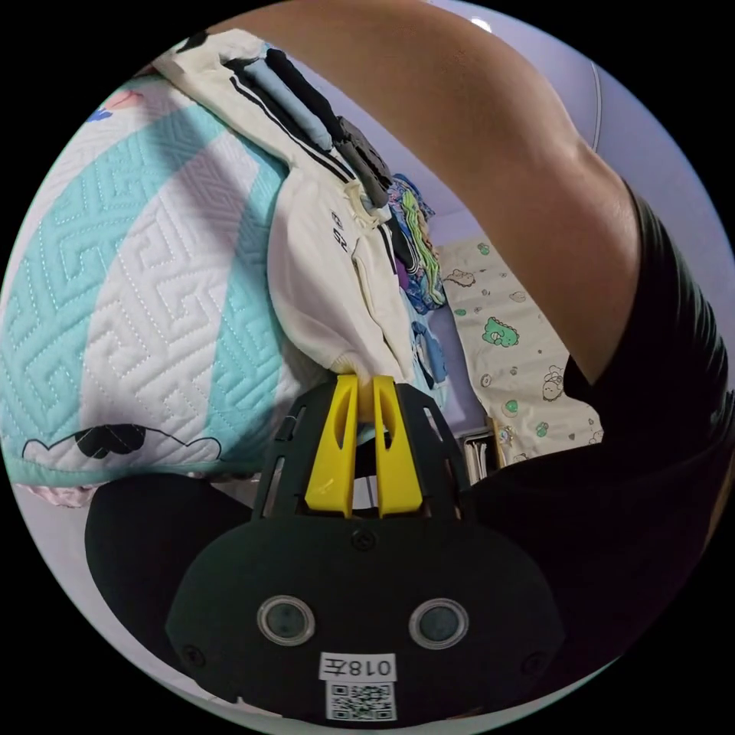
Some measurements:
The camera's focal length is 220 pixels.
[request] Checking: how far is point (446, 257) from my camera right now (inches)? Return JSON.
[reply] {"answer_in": 63.9}
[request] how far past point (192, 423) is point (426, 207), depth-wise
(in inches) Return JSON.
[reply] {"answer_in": 57.2}
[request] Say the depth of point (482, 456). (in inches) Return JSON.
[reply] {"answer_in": 42.1}
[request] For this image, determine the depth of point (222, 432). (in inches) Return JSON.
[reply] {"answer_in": 5.3}
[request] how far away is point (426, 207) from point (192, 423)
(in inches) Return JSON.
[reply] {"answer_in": 86.5}
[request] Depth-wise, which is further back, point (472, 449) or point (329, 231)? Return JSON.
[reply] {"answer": "point (472, 449)"}
